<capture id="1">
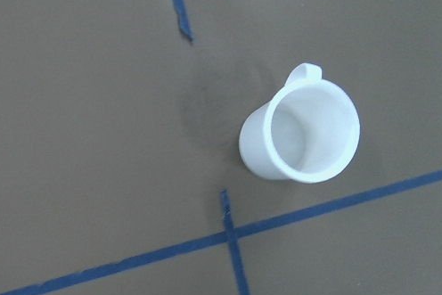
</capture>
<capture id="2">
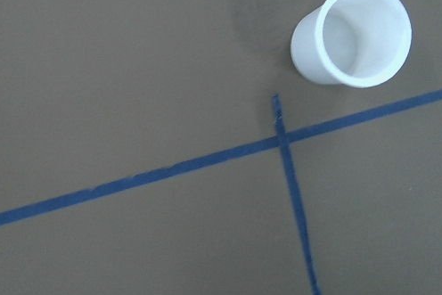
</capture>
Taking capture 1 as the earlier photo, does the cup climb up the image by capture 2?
Yes.
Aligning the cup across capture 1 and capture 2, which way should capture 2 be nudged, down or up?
Down.
